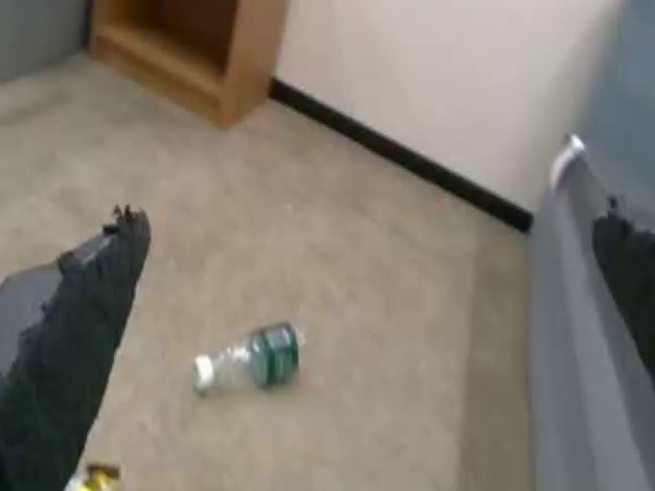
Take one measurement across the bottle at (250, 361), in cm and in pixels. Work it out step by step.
Physical size: about 14.9 cm
Edge pixels: (194, 376), (298, 350)
Size in the image = sqrt((298 - 194)^2 + (376 - 350)^2) = 107 px
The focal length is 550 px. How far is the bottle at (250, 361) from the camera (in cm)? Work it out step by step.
Depth = focal length * physical size / size in the image = 550 * 14.9 / 107 = 76.6 cm
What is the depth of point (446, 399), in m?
0.916
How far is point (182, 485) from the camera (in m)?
0.640
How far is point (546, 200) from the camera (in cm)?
133.4
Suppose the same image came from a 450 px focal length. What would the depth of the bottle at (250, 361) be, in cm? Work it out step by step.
Depth = focal length * physical size / size in the image = 450 * 14.9 / 107 = 62.7 cm
